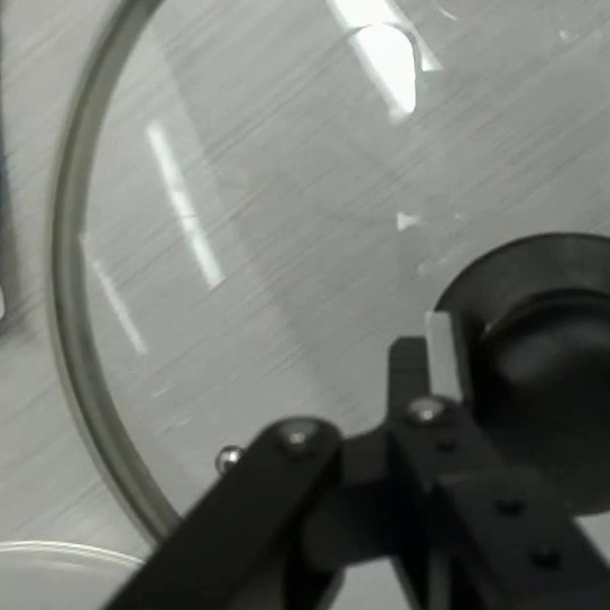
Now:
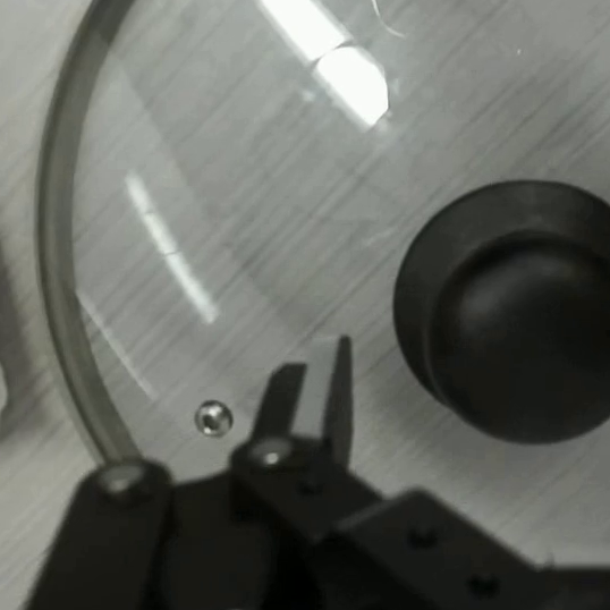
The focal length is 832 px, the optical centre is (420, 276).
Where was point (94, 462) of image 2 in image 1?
[56, 360]
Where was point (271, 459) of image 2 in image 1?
on the gripper
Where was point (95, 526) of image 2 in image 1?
on the gripper
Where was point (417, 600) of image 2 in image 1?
on the gripper
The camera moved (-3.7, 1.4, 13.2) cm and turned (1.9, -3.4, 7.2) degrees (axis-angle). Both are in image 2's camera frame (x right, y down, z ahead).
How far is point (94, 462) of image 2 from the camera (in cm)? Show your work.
Same point in image 1: (56, 360)
Lens distortion: small
Corrected for the turn = (56, 360) rotated by (-1.9, 3.4, -7.2) degrees = (126, 427)
Disparity in y = 427 - 462 = -35 px
Pixels from centre = 427 - 276 = 151 px
Depth = (focal length * move down - pixels from centre * move ahead) / disparity = (832 * 1.4 - 151 * 13.2) / (-35) = (1164.8 - 1993.2) / (-35) = -828.4 / (-35) = 23.7 cm
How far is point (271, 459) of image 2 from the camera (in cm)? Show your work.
Same point in image 1: it moves with the camera, so can't triangulate
Estimated depth ~ 11.2 cm
